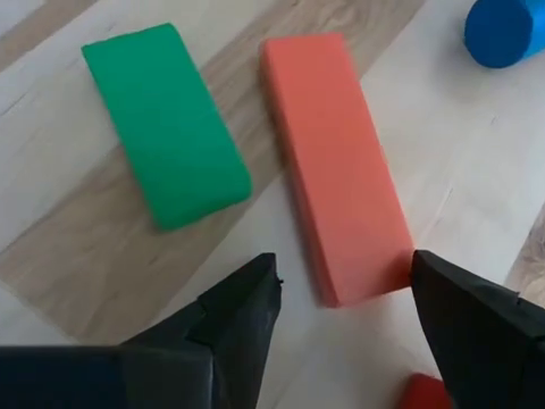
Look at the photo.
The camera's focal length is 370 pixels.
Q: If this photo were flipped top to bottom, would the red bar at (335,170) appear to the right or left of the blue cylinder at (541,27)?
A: Left.
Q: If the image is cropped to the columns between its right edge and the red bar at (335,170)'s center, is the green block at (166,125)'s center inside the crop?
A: No.
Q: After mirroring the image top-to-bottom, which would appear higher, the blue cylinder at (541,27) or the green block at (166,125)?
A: The green block.
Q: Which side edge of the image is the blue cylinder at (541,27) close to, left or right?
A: Right.
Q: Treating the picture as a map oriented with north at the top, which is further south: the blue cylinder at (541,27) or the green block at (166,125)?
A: The green block.
